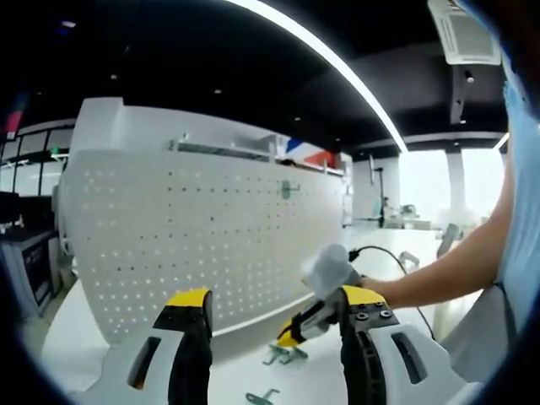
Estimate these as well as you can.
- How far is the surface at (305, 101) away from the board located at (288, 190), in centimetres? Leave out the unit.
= 291.1
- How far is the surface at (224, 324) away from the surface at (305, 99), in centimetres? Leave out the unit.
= 317.8
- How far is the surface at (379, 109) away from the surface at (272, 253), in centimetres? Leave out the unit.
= 310.3
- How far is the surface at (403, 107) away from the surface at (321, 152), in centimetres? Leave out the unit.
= 247.6
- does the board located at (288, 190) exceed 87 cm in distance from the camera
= Nope
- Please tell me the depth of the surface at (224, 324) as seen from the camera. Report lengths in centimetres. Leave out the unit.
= 31.8
